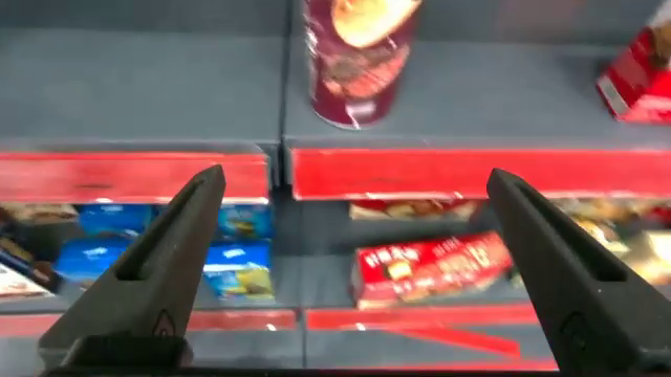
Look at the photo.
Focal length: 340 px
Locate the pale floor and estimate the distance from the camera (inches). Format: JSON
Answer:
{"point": null, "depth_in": null}
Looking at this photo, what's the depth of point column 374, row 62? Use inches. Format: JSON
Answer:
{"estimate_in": 8.0}
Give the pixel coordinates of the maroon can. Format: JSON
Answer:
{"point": [356, 58]}
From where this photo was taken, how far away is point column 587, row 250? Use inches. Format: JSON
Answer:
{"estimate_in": 3.3}
